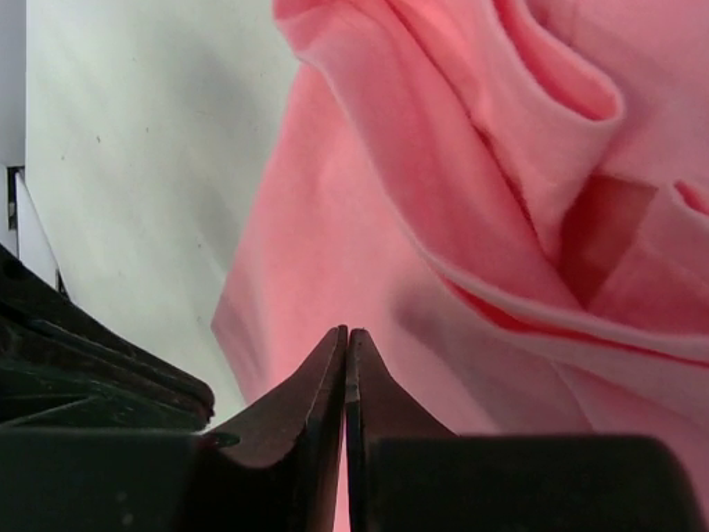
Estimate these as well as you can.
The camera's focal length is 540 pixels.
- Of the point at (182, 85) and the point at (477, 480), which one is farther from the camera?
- the point at (182, 85)
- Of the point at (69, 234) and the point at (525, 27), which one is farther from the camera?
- the point at (69, 234)
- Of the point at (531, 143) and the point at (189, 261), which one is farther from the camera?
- the point at (189, 261)
